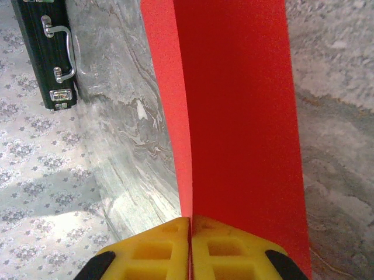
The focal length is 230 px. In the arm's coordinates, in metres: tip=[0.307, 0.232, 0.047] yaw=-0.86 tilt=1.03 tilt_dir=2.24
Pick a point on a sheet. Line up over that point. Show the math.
Sheet: at (234, 105)
Going straight down, the gripper lands at: (219, 212)
Gap right in the picture ≈ -0.002 m
Gap up in the picture ≈ 0.047 m
Picture right, in the arm's axes = (cos(yaw), sin(yaw)) = (cos(-0.86), sin(-0.86)) = (0.652, -0.758)
Picture up, in the arm's axes = (-sin(yaw), cos(yaw)) = (0.758, 0.652)
Move = gap right · picture right + gap up · picture up = -0.002 · (0.652, -0.758) + 0.047 · (0.758, 0.652) = (0.034, 0.032) m
New position = tip + move = (0.307, 0.232) + (0.034, 0.032) = (0.341, 0.264) m
Distance to move = √(0.034² + 0.032²) = 0.047 m
Lined up to begin with (within 0.02 m)? 0.047 ≥ 0.02, so no
